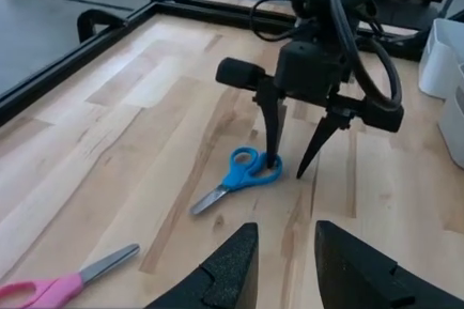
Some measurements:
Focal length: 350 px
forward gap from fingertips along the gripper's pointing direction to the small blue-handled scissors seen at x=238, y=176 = 0.243 m
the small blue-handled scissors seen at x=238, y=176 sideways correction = left by 0.028 m
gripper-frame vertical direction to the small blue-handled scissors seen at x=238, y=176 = down
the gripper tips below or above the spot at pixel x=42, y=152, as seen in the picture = below
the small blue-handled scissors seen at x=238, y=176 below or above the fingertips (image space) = above
